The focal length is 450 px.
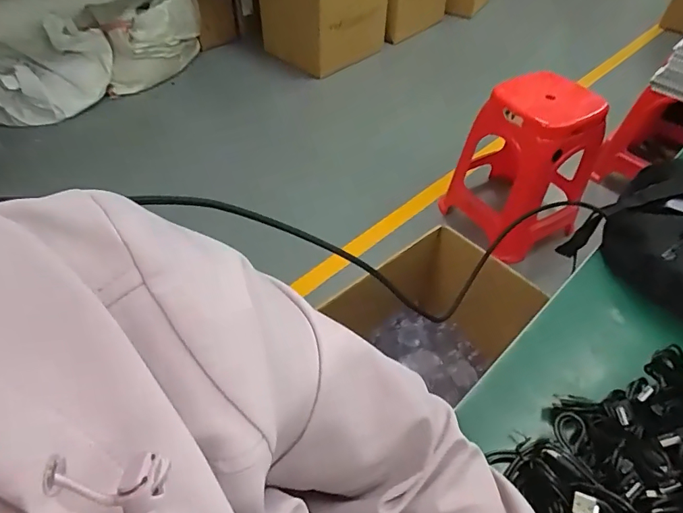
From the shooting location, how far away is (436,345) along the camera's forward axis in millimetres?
1220

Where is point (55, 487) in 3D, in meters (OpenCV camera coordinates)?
(-0.073, 0.059, 0.115)

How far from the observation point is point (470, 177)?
73.45 inches

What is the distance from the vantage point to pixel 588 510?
288mm

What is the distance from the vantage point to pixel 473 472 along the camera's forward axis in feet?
0.935

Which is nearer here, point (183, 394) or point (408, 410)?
point (183, 394)

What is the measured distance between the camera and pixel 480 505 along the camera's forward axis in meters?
0.276

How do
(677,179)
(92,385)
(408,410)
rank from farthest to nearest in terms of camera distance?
(677,179) > (408,410) > (92,385)

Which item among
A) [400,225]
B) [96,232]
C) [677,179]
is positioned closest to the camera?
[96,232]

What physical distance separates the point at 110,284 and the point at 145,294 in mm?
12

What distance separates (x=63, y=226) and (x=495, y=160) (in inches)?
71.44

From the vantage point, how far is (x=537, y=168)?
137.2 cm

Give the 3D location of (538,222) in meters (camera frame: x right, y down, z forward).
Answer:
(0.654, -0.113, 1.505)

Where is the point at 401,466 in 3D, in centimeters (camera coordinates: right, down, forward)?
(3.6, 12.8, 27.6)

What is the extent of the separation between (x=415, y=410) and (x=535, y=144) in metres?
1.256

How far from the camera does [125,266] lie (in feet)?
0.510

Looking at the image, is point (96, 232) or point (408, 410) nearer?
point (96, 232)

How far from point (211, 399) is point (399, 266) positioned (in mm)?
993

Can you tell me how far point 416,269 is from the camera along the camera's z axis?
1.131 metres

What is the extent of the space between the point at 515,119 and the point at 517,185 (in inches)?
8.06

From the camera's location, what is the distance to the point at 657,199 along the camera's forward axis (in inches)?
19.81

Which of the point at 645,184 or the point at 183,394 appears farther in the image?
the point at 645,184

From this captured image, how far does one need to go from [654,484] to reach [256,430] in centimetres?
29.9
